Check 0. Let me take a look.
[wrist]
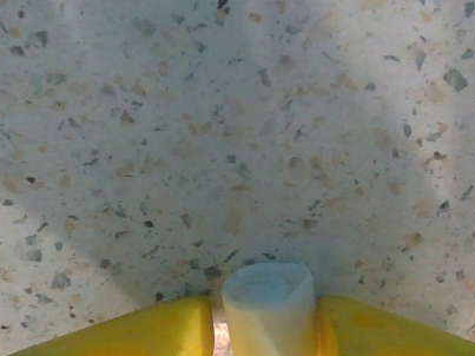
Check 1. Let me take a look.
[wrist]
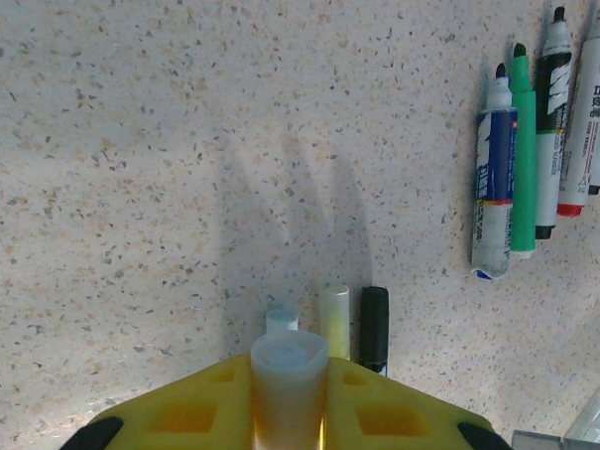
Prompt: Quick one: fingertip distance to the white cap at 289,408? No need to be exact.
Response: 1 cm.

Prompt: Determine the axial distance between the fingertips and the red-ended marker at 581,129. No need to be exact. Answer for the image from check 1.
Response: 18 cm.

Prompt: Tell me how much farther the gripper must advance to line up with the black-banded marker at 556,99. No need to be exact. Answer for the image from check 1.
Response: 17 cm.

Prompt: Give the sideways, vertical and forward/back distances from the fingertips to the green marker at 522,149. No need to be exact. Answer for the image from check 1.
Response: Right by 13 cm, up by 2 cm and forward by 15 cm.

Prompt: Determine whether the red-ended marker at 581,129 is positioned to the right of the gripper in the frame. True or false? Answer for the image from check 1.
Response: True.

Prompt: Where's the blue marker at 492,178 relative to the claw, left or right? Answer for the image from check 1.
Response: Right.

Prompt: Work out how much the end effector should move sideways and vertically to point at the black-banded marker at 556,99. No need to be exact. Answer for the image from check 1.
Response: Right by 16 cm and up by 4 cm.

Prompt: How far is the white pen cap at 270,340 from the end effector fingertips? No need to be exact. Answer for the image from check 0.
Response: 1 cm.

